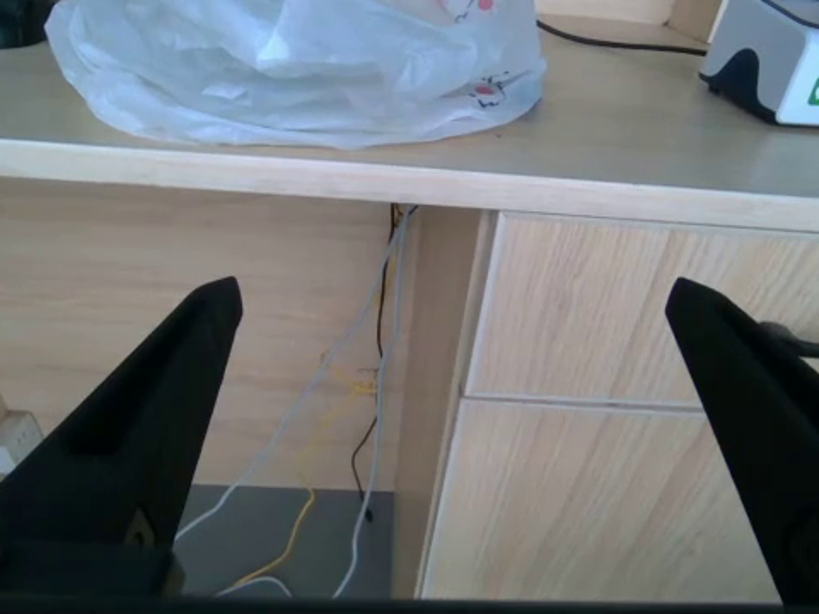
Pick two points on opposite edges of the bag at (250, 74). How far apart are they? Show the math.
Physical span ≈ 25.2 cm
Endpoints: (63, 74), (541, 74)
Span in pixels = 541 - 63 = 478 px
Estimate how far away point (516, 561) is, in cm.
48.4
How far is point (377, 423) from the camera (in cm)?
106.6
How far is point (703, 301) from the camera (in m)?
0.117
